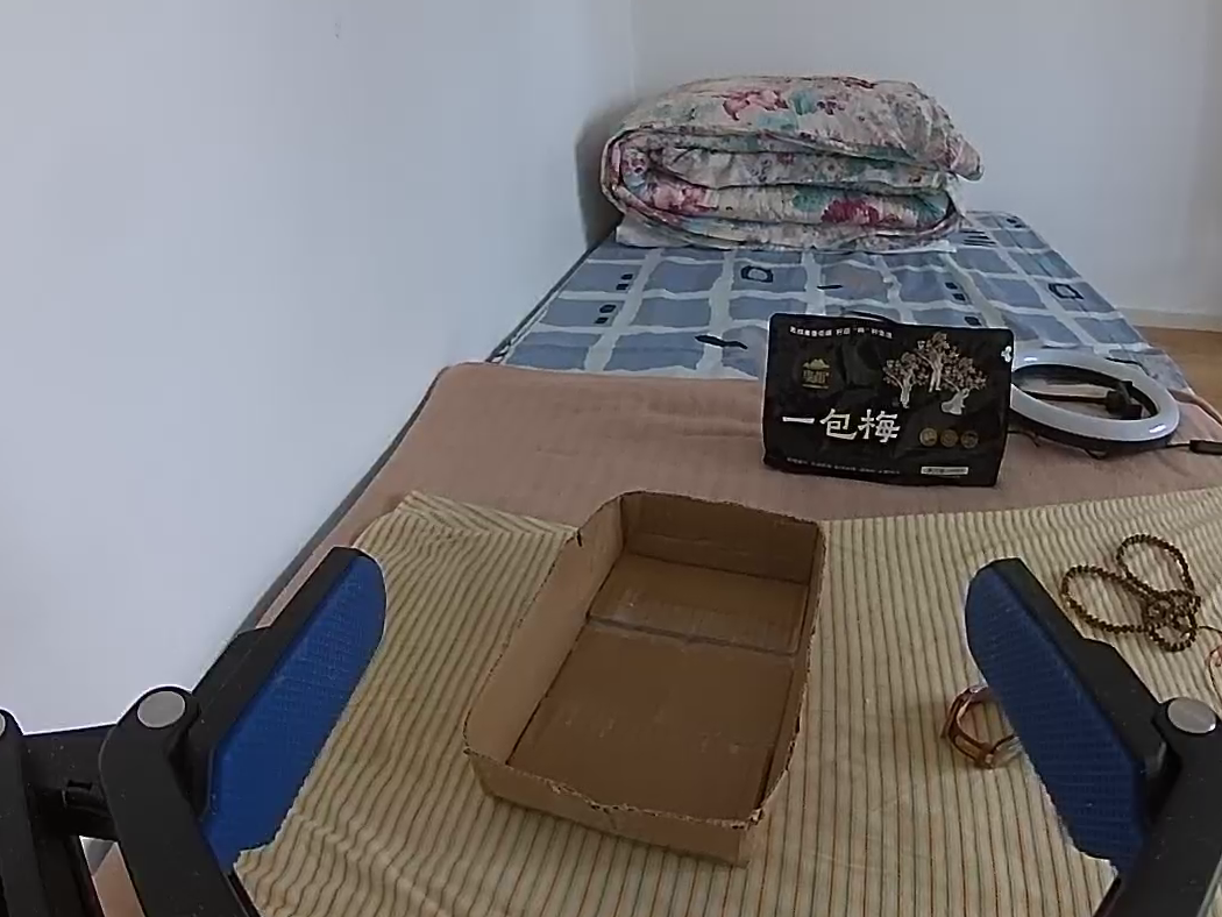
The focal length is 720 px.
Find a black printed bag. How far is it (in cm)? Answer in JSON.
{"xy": [862, 397], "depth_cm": 65.1}
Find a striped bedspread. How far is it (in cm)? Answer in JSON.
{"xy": [914, 886], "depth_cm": 29.7}
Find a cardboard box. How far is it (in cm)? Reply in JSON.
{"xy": [637, 708], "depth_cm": 42.5}
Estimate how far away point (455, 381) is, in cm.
83.5
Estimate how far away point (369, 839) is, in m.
0.323
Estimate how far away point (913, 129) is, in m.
1.238
